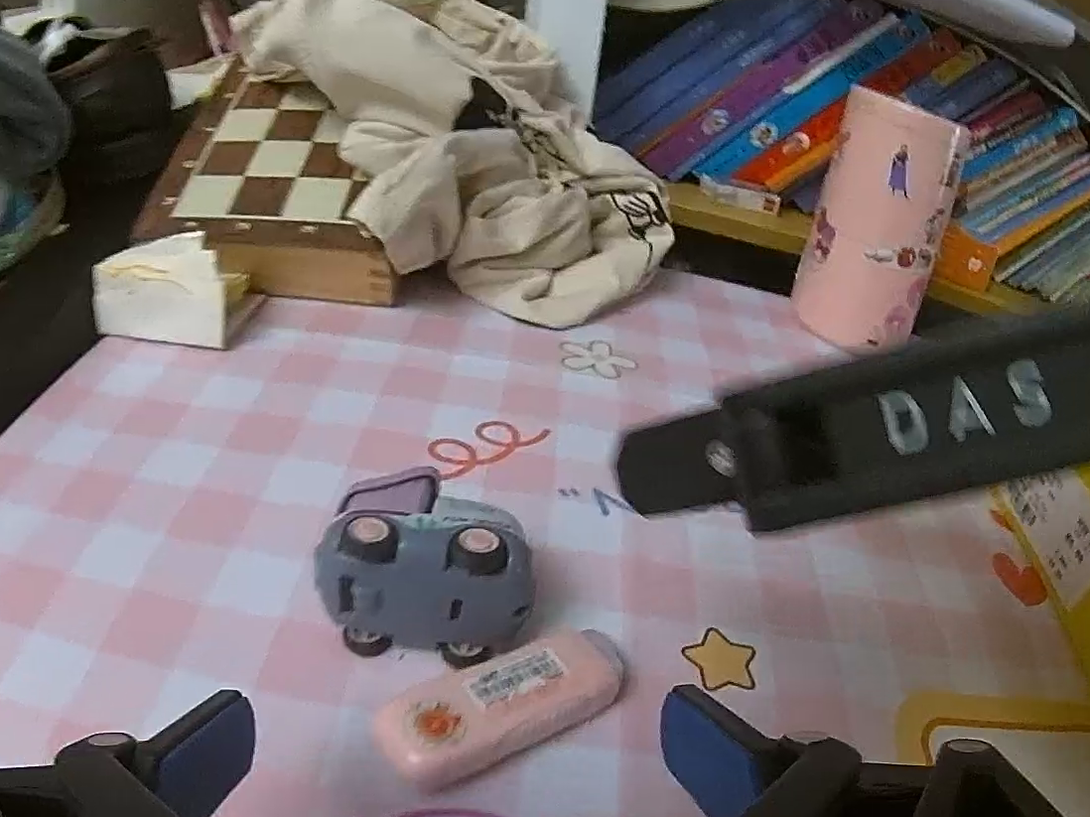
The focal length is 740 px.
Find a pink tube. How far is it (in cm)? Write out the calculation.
Position in the image: (499, 708)
Opposite edges: (482, 664), (522, 751)
Span in the image = √((522 − 482)² + (751 − 664)²) = 96 px
Actual span ≈ 2.6 cm
Distance from the camera = focal length × actual span ÷ span in the image = 740 × 2.6 ÷ 96 = 20.0 cm
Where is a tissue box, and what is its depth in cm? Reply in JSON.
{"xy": [162, 296], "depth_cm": 33.6}
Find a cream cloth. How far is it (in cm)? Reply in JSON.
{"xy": [490, 163], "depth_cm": 36.5}
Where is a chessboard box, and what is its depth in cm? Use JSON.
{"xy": [262, 202], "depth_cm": 36.4}
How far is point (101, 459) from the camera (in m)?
0.279
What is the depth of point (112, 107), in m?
0.360
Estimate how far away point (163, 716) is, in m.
0.196
